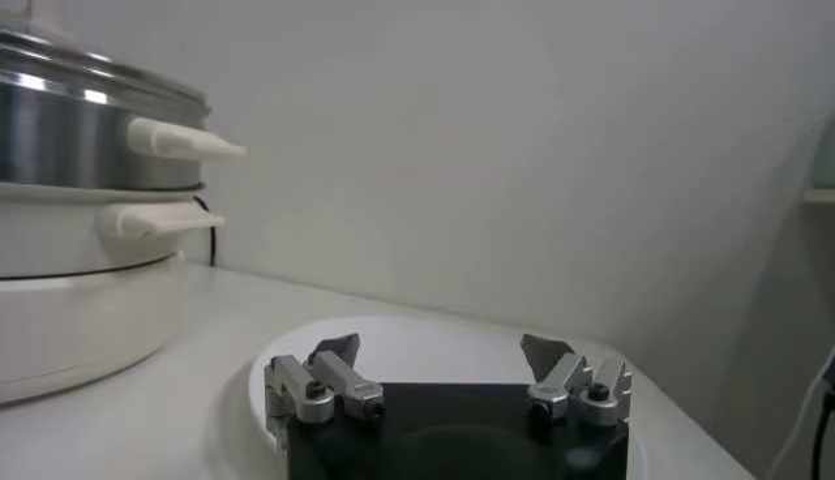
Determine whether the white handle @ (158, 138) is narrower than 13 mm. no
